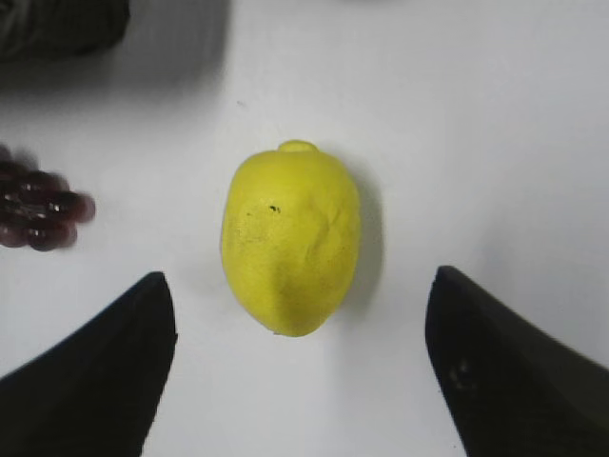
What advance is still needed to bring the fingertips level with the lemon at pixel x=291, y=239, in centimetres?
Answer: 5.1 cm
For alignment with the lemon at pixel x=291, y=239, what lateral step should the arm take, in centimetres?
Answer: left: 0.3 cm
